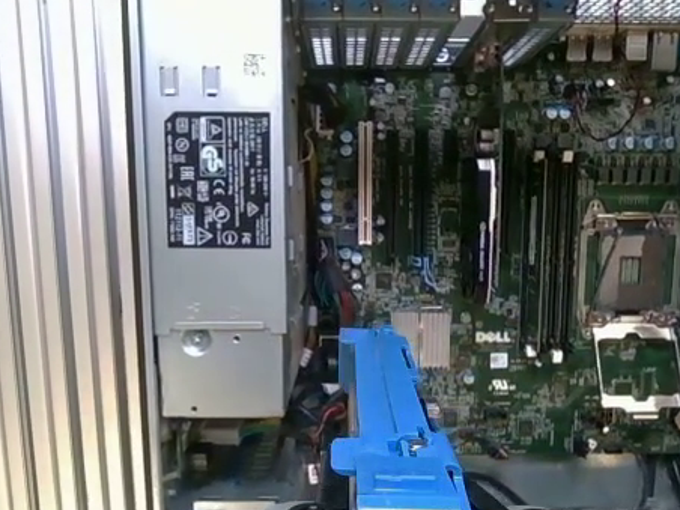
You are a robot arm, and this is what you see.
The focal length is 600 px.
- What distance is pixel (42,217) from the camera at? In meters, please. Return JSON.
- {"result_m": 0.47}
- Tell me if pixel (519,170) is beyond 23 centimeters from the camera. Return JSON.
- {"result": true}
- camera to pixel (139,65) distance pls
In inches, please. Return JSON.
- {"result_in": 11}
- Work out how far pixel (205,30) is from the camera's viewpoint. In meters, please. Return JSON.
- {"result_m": 0.28}
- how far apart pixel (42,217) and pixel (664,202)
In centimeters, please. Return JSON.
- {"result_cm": 47}
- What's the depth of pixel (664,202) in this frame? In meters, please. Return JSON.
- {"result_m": 0.44}
